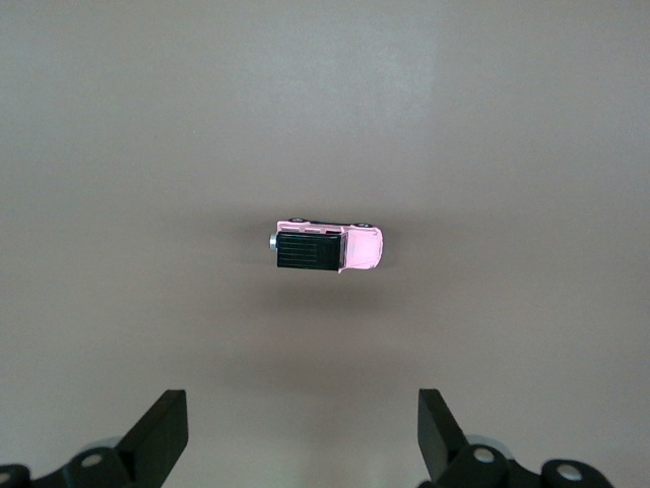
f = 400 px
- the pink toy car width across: 49 millimetres
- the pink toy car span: 121 millimetres
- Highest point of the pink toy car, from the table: 75 millimetres
